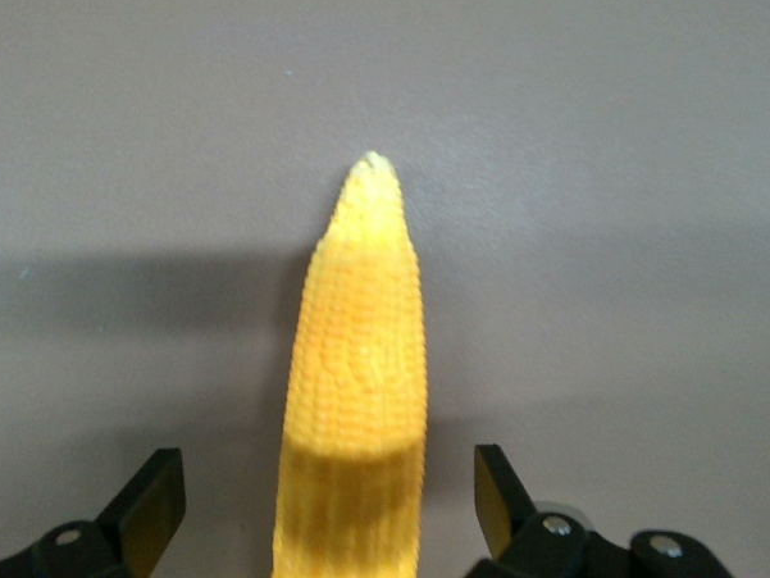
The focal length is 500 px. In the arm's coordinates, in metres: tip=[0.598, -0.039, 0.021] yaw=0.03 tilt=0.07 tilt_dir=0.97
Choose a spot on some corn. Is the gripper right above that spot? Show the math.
Corn: pixel (352, 453)
Where the gripper would land: (330, 452)
Error right in the picture ≈ 0.007 m
Error up in the picture ≈ 0.007 m
Picture right, in the arm's axes = (cos(yaw), sin(yaw)) = (cos(0.03), sin(0.03)) = (1.000, 0.030)
Picture up, in the arm's axes = (-sin(yaw), cos(yaw)) = (-0.030, 1.000)
Move = error right × picture right + error up × picture up = 0.007 × (1.000, 0.030) + 0.007 × (-0.030, 1.000) = (0.007, 0.007) m
Goal = tip + move = (0.598, -0.039) + (0.007, 0.007) = (0.605, -0.032) m
Length of the move = √(0.007² + 0.007²) = 0.010 m
Lined up (within 0.02 m)? 0.010 < 0.02, so yes
